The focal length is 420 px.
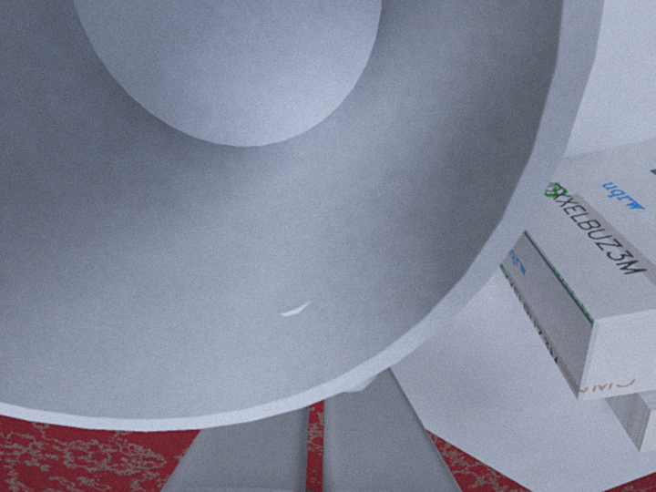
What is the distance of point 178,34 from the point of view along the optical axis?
0.121 meters

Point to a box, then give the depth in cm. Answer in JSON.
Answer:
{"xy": [594, 271], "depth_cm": 10.6}

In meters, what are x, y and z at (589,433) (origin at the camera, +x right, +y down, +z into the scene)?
(0.167, 0.119, 0.265)

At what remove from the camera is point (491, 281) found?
186 millimetres

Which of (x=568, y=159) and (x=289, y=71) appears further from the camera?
(x=568, y=159)

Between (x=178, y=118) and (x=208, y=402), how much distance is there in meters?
0.102

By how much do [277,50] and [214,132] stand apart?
3.4 cm

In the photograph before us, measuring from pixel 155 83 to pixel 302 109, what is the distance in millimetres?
46

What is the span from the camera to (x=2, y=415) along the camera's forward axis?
137.9 cm

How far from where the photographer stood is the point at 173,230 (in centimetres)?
9.8

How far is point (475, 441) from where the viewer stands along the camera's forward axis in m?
0.266

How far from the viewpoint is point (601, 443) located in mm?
273

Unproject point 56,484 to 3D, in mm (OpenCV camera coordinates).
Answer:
(-1081, 950, 1659)

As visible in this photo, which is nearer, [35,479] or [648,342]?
[648,342]

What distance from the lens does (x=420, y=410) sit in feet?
0.800

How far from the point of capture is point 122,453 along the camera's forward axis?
1.540 m

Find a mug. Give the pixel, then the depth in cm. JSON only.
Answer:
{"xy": [261, 191], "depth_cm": 11.3}

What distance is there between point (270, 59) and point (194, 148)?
3.6 cm
